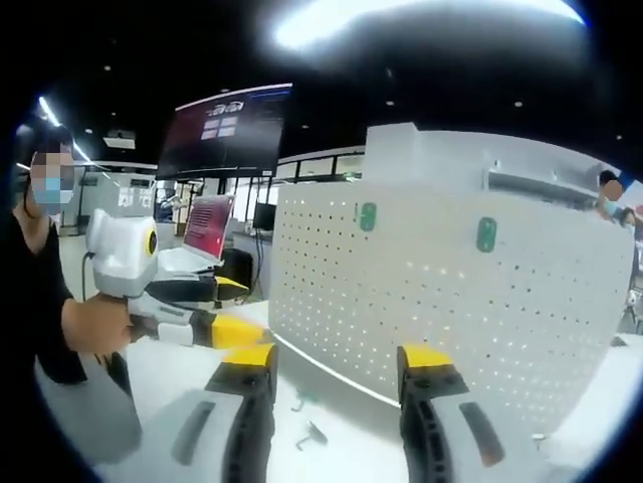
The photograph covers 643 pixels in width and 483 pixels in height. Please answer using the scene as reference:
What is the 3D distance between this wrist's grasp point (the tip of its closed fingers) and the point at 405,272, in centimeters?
19.2

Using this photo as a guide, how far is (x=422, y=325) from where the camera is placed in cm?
27.7

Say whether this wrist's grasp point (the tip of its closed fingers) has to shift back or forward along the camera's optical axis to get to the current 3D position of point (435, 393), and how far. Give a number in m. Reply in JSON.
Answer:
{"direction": "back", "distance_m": 0.075}

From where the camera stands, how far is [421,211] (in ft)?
0.91

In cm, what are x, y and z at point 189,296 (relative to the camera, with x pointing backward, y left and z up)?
(-20.2, 17.0, -5.7)

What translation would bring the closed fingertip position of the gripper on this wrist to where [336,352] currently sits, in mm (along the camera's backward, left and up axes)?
(-248, 8, -148)

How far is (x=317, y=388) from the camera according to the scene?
0.33m

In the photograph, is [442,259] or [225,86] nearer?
[442,259]

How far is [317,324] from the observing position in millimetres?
403

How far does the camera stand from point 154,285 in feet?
0.53

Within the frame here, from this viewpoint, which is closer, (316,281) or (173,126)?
(316,281)

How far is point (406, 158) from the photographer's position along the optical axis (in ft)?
8.51

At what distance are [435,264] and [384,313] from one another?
112 millimetres

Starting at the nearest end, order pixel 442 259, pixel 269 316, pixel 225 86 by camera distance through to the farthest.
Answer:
pixel 442 259 < pixel 269 316 < pixel 225 86

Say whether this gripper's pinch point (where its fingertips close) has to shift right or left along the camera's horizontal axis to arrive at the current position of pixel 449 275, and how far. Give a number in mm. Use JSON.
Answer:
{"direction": "right", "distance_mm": 143}

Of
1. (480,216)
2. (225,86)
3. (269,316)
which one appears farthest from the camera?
(225,86)

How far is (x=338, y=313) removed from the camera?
370 millimetres

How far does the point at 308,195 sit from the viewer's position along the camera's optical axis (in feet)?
1.34

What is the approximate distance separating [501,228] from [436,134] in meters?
2.87

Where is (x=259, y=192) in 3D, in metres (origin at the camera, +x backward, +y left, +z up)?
(-5.049, 1.901, 1.385)

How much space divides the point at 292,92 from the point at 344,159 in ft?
11.91

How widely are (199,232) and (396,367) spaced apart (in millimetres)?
830

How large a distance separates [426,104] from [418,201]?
258.1cm

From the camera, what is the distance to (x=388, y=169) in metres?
2.76

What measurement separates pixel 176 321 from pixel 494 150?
3.02m

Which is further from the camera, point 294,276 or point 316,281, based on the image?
point 294,276

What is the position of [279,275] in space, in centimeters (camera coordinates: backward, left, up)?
(-47.3, 12.5, -6.4)
